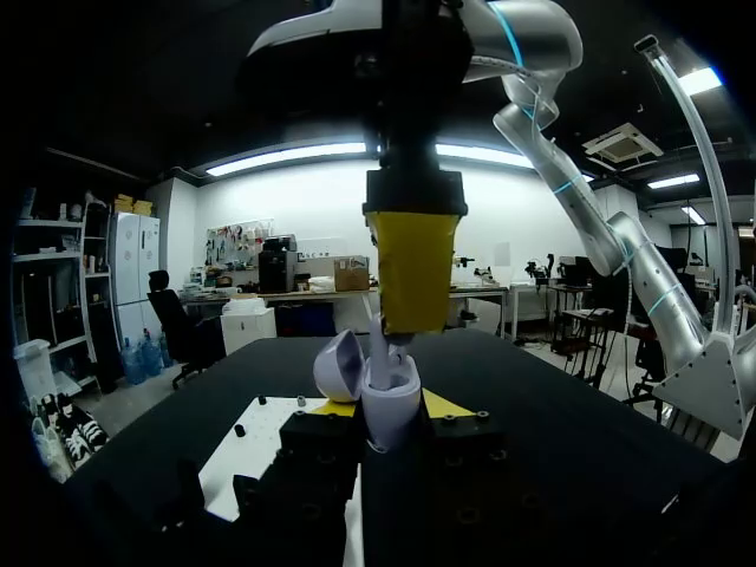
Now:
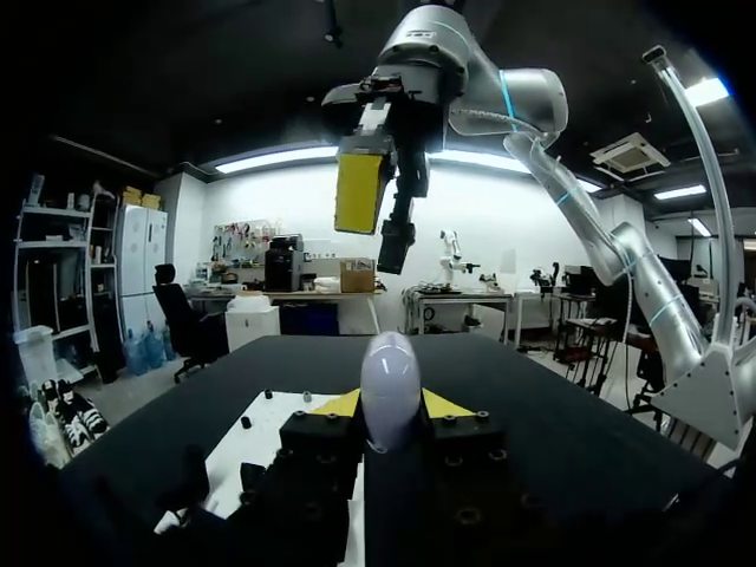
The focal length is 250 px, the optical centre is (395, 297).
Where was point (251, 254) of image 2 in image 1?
[244, 257]
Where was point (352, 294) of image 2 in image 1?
[347, 293]
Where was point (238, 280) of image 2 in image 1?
[232, 283]
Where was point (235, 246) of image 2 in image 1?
[228, 249]
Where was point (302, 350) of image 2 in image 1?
[297, 352]
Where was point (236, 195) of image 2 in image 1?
[228, 198]
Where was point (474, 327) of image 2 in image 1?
[470, 322]
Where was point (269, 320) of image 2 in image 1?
[265, 322]
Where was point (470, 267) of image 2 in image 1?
[464, 261]
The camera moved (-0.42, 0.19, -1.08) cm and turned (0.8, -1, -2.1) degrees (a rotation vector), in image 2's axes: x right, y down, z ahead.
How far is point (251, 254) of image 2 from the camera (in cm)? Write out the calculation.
In image 1: (244, 257)
Lens distortion: too large to triangulate
Depth by eye ≈ 296.9 cm
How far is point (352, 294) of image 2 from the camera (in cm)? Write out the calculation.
In image 1: (347, 293)
Lens distortion: small
Without the rotation = (347, 293) rotated by (-0.8, 1, 2.1) degrees = (352, 295)
Disparity in y = 295 - 294 = 1 px, too small to triangulate
Depth by eye ≈ 244.2 cm
